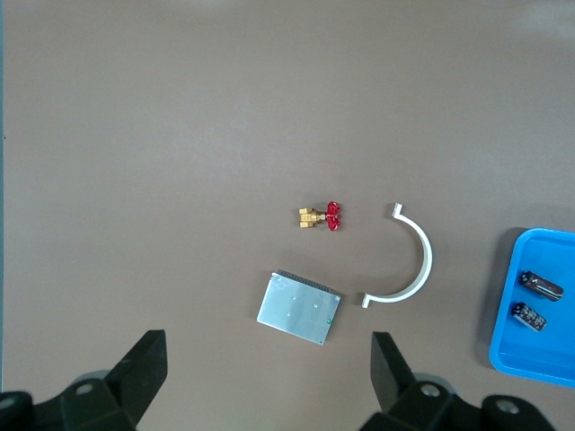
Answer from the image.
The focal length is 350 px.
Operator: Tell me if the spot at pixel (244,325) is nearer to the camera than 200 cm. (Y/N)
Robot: Y
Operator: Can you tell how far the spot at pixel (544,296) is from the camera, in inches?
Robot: 24.2
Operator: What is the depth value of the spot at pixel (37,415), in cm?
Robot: 10.0
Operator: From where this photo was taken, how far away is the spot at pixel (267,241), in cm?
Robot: 66.5
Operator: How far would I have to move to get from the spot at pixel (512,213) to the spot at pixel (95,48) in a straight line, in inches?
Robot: 32.9
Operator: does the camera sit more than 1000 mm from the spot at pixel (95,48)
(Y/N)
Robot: N
